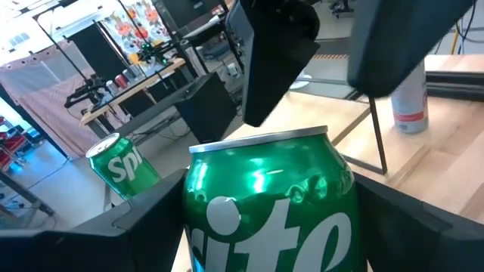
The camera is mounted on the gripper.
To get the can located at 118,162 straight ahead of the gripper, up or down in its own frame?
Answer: Down
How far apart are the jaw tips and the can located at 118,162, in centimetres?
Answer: 30.4 centimetres
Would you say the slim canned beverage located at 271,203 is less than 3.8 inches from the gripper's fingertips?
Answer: Yes
